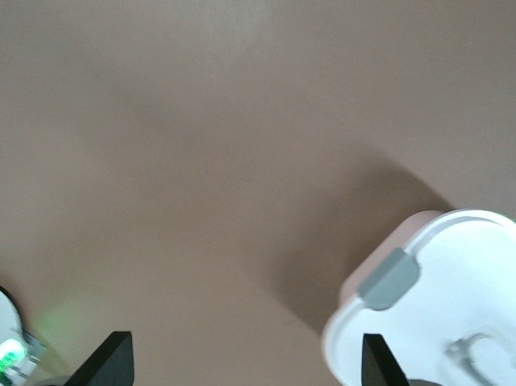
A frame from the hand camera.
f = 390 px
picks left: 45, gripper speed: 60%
<question>Report the depth value at the grey clip at (390,279).</question>
<answer>~0.378 m</answer>
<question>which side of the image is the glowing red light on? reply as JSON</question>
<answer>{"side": "left", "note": "the light is green, not red"}</answer>
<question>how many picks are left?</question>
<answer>45 picks</answer>
<question>How far does the grey clip at (390,279) sit to either side of the jaws?</question>
<answer>Right 0.125 m</answer>
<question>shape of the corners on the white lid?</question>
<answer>rounded</answer>
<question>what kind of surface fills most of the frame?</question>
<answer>plain brownish-beige surface</answer>
